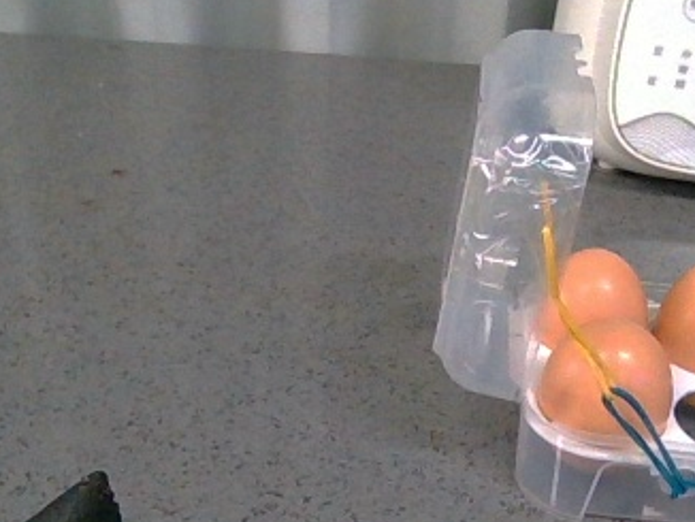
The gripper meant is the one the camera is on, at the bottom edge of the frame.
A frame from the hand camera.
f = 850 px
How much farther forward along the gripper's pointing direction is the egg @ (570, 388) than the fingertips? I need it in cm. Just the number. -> 15.0
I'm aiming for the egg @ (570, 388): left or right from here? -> right
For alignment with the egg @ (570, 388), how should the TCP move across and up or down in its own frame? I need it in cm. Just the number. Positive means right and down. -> [5.0, 8.5]
